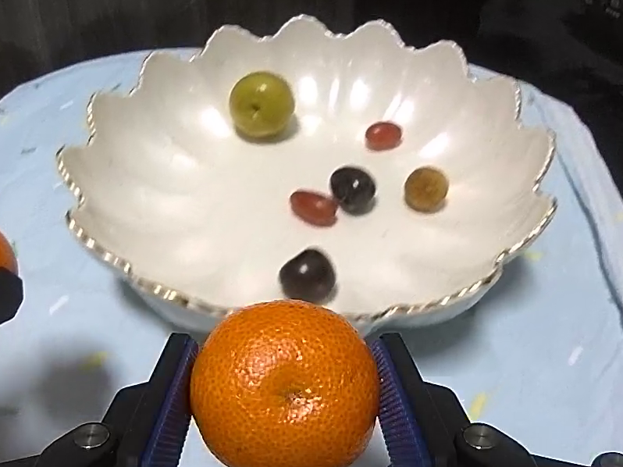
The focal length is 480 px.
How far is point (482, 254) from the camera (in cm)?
23.5
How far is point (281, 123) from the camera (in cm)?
34.1
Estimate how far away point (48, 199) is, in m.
0.325
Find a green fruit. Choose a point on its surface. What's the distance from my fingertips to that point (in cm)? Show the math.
Where the fingertips would meet: at (287, 347), depth ≈ 12.9 cm
Green fruit: at (261, 101), depth ≈ 33.1 cm
Ahead = object depth − fingertip depth = 33.1 − 12.9 = 20.2 cm
Right of the fingertips ≈ -1.6 cm
Down from the fingertips ≈ -11.6 cm
Distance = √(ahead² + right² + down²) = √(20.2² + (-1.6)² + (-11.6)²) = 23.3 cm
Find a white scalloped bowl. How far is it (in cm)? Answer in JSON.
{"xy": [183, 203], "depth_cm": 30.9}
